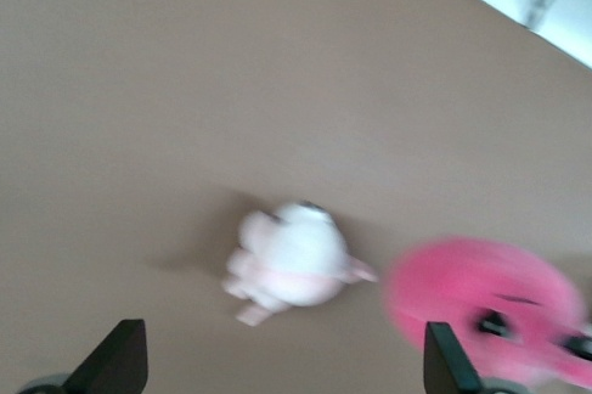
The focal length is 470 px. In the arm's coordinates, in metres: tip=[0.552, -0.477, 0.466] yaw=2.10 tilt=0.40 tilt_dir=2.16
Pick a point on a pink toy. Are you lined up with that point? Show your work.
Pink toy: pixel (291, 262)
Spot straight below the gripper: (164, 200)
Error right in the picture ≈ 0.140 m
Error up in the picture ≈ -0.077 m
Picture right, in the arm's axes = (cos(yaw), sin(yaw)) = (cos(2.10), sin(2.10)) = (-0.505, 0.863)
Picture up, in the arm's axes = (-sin(yaw), cos(yaw)) = (-0.863, -0.505)
Move = error right * picture right + error up * picture up = 0.140 * (-0.505, 0.863) + (-0.077) * (-0.863, -0.505) = (-0.004, 0.160) m
Goal = tip + move = (0.552, -0.477) + (-0.004, 0.160) = (0.548, -0.317) m
Distance to move = sqrt((-0.004)^2 + 0.160^2) = 0.160 m
Lined up (within 0.02 m)? 0.160 >= 0.02, so no
